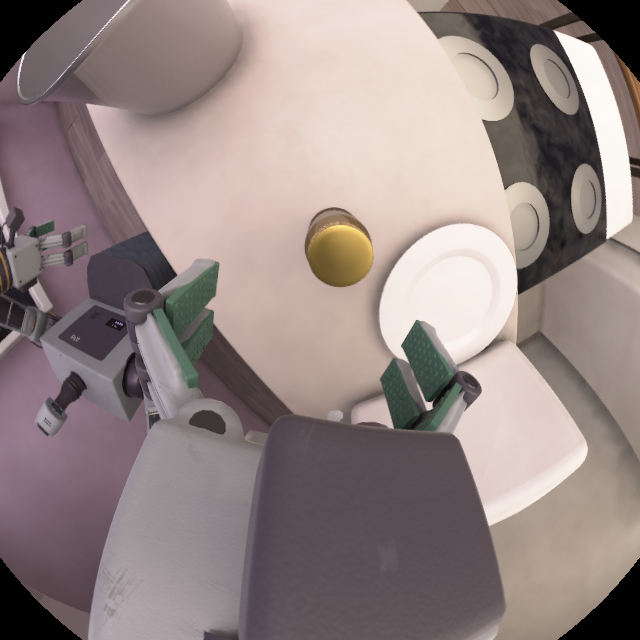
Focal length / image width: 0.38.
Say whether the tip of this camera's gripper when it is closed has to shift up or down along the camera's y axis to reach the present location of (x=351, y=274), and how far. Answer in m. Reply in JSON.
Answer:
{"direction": "up", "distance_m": 0.047}

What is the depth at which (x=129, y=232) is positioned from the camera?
1131 mm

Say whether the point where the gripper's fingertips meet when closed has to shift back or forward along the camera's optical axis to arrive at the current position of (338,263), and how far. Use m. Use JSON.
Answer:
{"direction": "forward", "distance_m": 0.075}

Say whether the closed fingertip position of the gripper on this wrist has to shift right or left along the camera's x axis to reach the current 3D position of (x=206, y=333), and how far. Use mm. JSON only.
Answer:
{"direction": "left", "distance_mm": 59}

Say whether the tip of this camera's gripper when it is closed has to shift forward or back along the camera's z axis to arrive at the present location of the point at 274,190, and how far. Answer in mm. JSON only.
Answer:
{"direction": "forward", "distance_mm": 152}

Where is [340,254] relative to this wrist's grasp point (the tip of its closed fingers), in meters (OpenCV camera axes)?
(0.024, -0.063, 0.071)

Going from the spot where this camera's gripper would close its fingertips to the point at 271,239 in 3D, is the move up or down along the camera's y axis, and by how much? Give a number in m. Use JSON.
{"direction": "up", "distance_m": 0.120}

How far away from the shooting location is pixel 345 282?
22.1 cm

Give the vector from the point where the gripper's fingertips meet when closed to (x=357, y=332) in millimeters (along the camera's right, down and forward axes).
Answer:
(70, 16, 272)

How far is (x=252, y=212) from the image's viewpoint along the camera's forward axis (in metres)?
0.303

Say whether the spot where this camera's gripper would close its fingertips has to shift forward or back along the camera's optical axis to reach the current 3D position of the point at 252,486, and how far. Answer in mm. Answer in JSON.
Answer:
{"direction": "back", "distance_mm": 101}

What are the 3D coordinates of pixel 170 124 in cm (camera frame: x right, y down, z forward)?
(-21.9, -28.7, 22.0)

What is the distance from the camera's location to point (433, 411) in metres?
0.076

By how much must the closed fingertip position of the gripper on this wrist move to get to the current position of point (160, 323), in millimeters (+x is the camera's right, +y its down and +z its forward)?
(-45, -4, -71)

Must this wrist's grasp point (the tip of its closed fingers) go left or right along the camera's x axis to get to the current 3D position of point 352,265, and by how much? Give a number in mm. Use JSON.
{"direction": "right", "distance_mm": 35}

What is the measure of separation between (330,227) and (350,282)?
0.055m

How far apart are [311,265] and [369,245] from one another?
5.5 cm

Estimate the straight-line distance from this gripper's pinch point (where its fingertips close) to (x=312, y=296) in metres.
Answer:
0.240

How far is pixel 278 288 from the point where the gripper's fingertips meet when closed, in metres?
0.243
